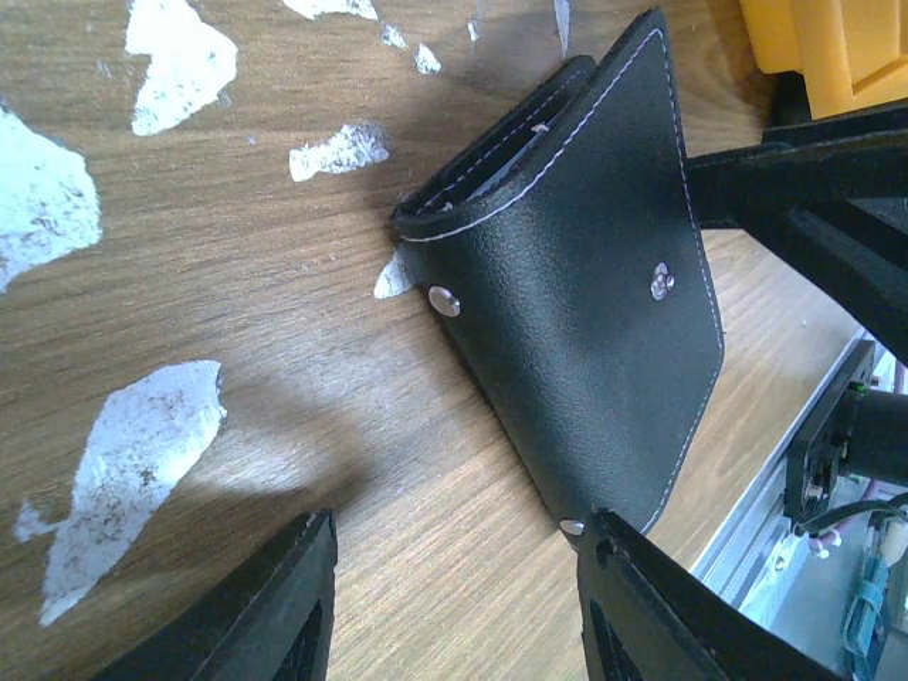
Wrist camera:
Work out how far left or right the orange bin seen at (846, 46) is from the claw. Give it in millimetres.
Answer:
118 mm to the right or so.
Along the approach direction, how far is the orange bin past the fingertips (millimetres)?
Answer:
117 mm ahead.
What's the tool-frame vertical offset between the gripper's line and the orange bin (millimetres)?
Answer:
82 mm up in the wrist view.
